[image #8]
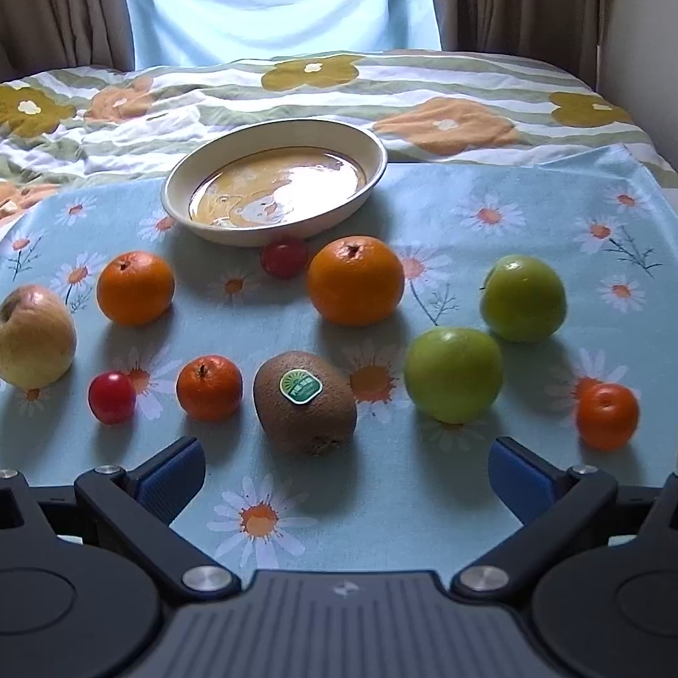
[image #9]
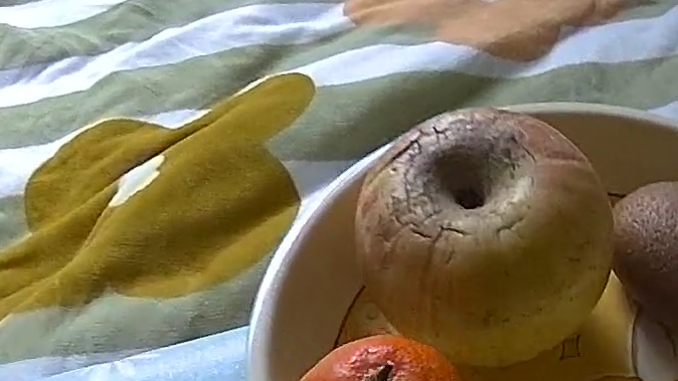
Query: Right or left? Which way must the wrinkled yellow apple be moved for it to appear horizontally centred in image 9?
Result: left
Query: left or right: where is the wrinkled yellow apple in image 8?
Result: left
